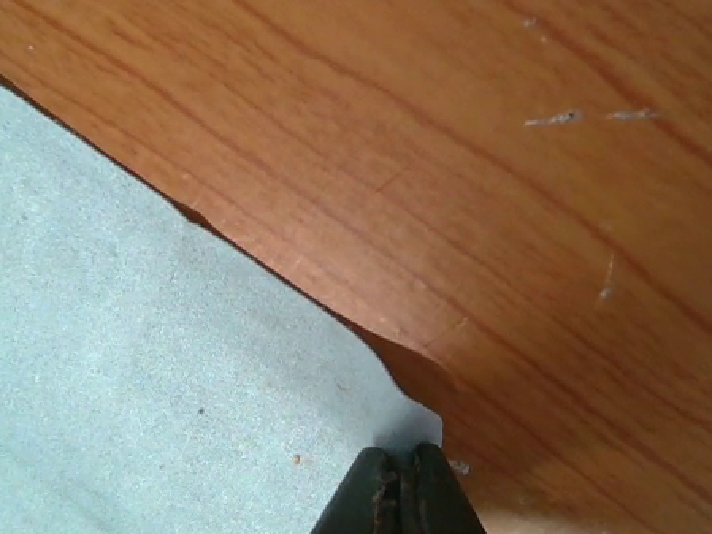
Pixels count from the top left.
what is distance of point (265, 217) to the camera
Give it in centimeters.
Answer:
9.3cm
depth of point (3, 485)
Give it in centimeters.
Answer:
13.0cm
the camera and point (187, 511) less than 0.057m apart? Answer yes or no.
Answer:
No
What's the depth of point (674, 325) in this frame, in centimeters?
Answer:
7.7cm
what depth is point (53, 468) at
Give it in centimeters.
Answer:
12.4cm
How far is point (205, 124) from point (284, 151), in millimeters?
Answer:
13mm
